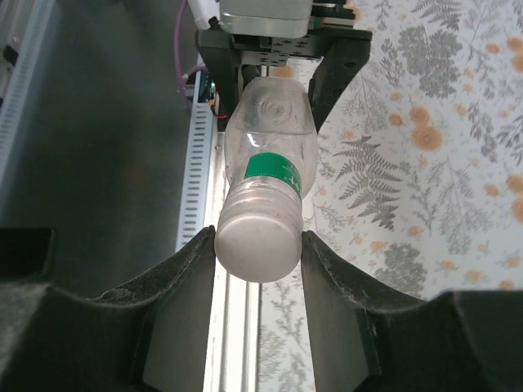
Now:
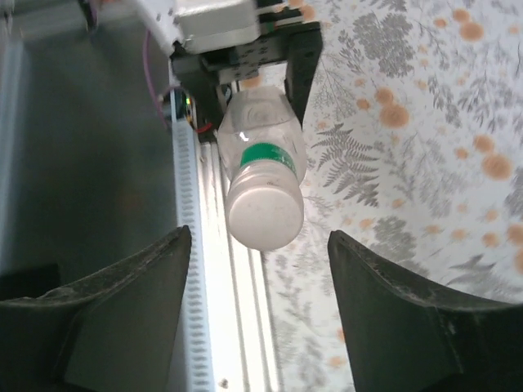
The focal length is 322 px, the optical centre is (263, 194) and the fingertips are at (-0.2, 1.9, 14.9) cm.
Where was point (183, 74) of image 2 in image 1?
[206, 48]
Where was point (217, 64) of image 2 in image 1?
[245, 43]
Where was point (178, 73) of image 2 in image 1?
[201, 46]
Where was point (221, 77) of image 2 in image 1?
[244, 57]
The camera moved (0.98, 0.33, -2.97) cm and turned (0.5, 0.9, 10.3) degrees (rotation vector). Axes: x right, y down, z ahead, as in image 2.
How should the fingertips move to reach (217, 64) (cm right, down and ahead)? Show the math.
In image 1: (245, 43)
Lens distortion: small
Corrected for the turn = (245, 43) rotated by (-0.5, -0.9, -10.3) degrees = (214, 52)
Disparity in y = 52 − 64 = -12 px
Pixels from centre = 52 − 194 = -142 px
Depth = (focal length × move down − pixels from centre × move ahead) ÷ disparity = (322 × 0.33 − (-142) × (-2.97)) ÷ (-12) = (106.26 − 421.74) ÷ (-12) = -315.48 ÷ (-12) = 26.3 cm
Right of the camera = (x − centre x) × depth ÷ focal length = (217 − 263) × 26.3 ÷ 322 = -3.8 cm
Down from the camera = (y − centre y) × depth ÷ focal length = (64 − 194) × 26.3 ÷ 322 = -10.6 cm
Offset = (right, down, depth) − fingertips = (-3.8, -10.6, 26.3) − (-0.2, 1.9, 14.9) = (-3.6, -12.5, 11.4) cm
Between the fingers? no
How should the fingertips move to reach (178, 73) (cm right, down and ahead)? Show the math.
In image 1: (201, 46)
Lens distortion: too large to triangulate
Estimated depth ≈ 22.1 cm
Right of the camera = (x − centre x) × depth ÷ focal length = (178 − 263) × 22.1 ÷ 322 = -5.8 cm
Down from the camera = (y − centre y) × depth ÷ focal length = (73 − 194) × 22.1 ÷ 322 = -8.3 cm
Offset = (right, down, depth) − fingertips = (-5.8, -8.3, 22.1) − (-0.2, 1.9, 14.9) = (-5.6, -10.2, 7.2) cm
Between the fingers? no
